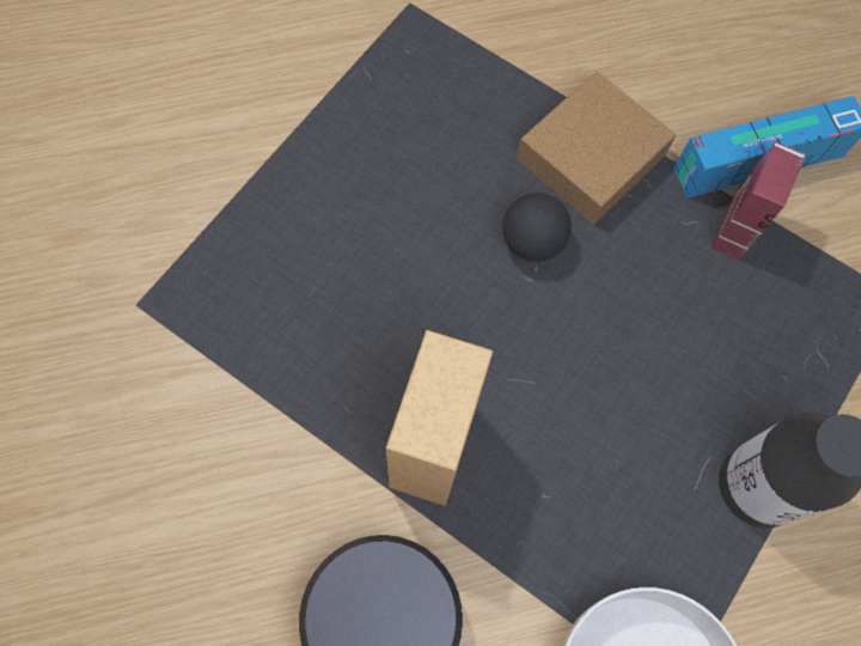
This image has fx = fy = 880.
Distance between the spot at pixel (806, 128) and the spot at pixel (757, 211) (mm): 87
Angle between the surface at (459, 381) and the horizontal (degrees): 0
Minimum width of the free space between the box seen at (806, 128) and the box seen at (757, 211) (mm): 9
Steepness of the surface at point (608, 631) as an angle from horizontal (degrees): 0
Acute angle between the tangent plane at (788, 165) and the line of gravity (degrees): 90
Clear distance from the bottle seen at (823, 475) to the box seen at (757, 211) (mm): 120
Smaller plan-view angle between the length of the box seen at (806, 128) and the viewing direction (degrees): 69
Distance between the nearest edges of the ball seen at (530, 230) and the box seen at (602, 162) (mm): 16
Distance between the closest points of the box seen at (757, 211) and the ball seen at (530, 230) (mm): 94
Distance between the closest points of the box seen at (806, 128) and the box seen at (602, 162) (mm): 10
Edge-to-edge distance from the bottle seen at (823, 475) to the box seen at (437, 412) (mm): 148
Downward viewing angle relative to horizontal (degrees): 70
